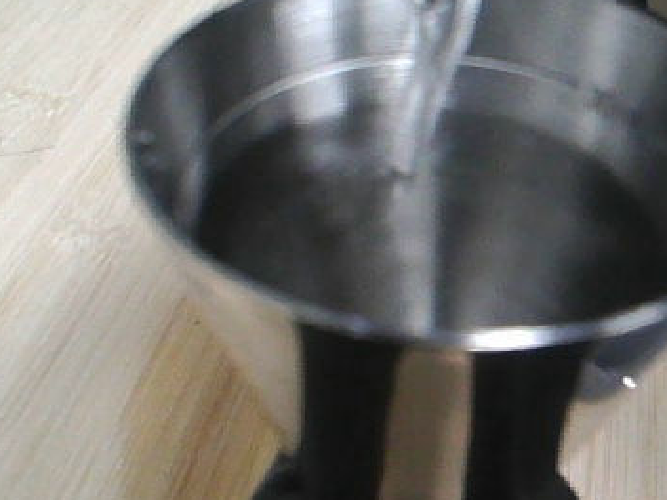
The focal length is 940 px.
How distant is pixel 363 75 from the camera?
116 mm

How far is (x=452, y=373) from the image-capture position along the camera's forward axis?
67 millimetres

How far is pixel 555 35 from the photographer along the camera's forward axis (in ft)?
0.361

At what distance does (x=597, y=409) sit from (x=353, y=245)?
0.050 m

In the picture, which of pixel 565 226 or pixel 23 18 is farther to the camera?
pixel 23 18

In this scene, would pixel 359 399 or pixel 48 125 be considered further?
pixel 48 125

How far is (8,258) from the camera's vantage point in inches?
9.63

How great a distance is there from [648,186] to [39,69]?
0.782 ft

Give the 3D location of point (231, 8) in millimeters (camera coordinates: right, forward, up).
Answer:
(-11, 105, 27)

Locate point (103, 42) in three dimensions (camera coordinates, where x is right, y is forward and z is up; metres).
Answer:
(-0.075, 0.317, 0.068)

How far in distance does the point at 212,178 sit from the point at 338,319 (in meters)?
0.048

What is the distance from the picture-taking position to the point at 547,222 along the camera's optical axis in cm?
11.9

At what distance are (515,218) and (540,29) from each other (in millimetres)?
25

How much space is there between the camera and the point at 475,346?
0.212 ft

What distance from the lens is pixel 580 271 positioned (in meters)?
0.117

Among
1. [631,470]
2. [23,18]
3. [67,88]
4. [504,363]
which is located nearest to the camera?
[504,363]

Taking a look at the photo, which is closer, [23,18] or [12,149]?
[12,149]

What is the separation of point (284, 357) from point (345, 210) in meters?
0.052

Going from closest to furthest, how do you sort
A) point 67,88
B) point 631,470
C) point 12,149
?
point 631,470
point 12,149
point 67,88

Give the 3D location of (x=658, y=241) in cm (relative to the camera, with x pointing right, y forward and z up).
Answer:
(3.8, 10.8, 0.1)

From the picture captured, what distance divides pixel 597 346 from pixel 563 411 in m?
0.011

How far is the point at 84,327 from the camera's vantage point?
0.755 feet

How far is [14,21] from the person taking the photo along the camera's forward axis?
32.2 centimetres
